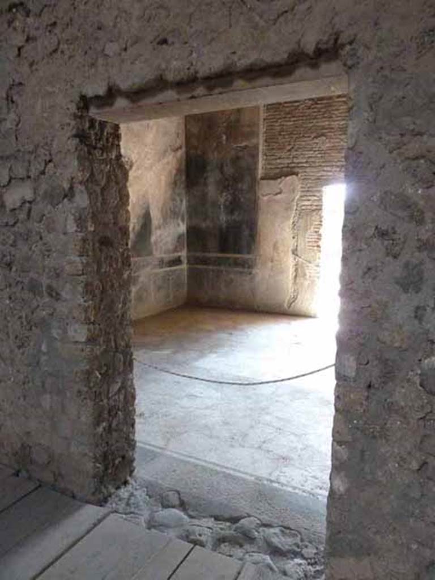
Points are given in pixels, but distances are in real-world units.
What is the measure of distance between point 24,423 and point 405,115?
6.98 feet

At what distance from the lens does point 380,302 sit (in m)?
1.28

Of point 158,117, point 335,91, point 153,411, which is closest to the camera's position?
point 335,91

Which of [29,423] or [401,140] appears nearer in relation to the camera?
[401,140]

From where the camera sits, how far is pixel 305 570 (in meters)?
1.63

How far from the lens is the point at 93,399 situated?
192cm

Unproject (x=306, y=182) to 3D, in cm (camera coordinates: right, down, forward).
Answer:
(132, -160, 630)

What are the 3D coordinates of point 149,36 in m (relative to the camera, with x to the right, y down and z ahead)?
(-0.25, -0.92, 1.53)

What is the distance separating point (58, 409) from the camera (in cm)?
201

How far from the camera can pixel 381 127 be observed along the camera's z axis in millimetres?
1215

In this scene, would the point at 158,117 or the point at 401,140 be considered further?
the point at 158,117

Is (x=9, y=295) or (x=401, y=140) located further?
(x=9, y=295)

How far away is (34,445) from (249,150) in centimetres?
556

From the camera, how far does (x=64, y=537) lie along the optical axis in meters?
1.74

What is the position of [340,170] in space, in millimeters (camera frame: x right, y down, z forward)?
(1763, -1722, 6066)

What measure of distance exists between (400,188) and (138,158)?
5289 mm

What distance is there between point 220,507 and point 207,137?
6021 mm

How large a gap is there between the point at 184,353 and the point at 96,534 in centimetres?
280

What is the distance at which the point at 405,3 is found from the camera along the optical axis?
113 centimetres

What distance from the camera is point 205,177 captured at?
22.8ft

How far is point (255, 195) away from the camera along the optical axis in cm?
662

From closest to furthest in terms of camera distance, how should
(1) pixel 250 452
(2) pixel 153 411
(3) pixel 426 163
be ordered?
(3) pixel 426 163 → (1) pixel 250 452 → (2) pixel 153 411

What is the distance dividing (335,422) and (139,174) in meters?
5.32
